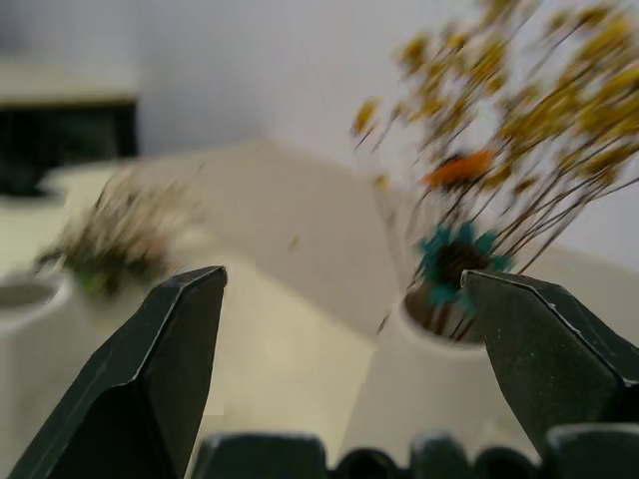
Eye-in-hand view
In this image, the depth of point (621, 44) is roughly 6.5 inches.
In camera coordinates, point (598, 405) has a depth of 2.4 inches.
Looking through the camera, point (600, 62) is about 6.6 inches away.
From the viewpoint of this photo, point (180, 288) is 3.1 inches away.
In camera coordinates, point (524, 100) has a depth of 7.3 inches.
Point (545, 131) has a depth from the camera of 7.1 inches.
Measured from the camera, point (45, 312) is 6.6 inches away.
